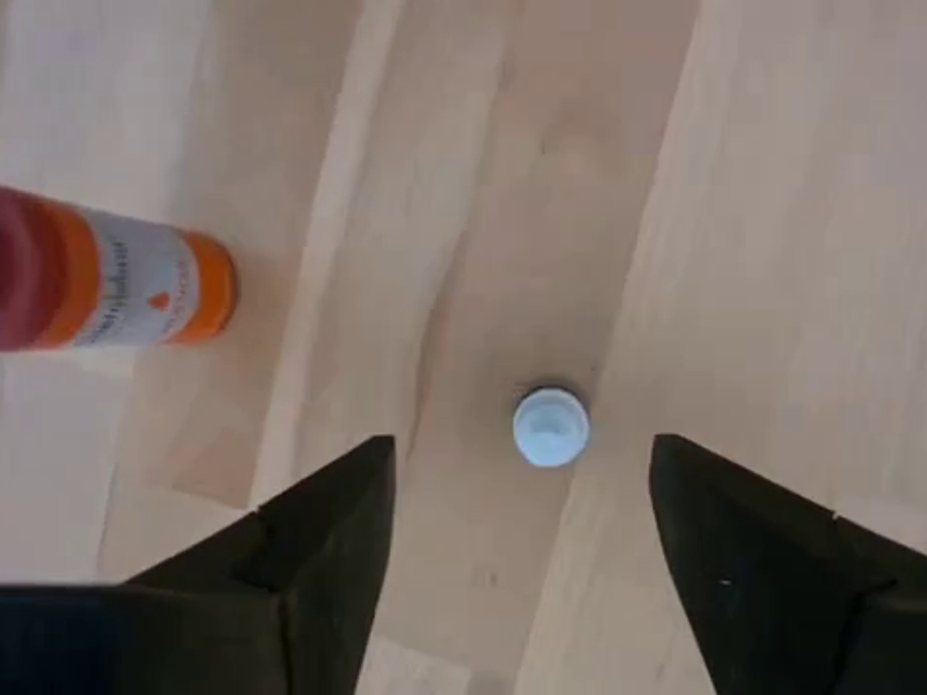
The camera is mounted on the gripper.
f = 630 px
**To approach the orange bottle located at x=62, y=280 from its side facing away from the gripper, should you come in from the left or right, in the camera's view?**
left

**In a swap of the small bottle located at x=553, y=425 and the orange bottle located at x=62, y=280, is the orange bottle located at x=62, y=280's trip across the image toward the left or right?**
right

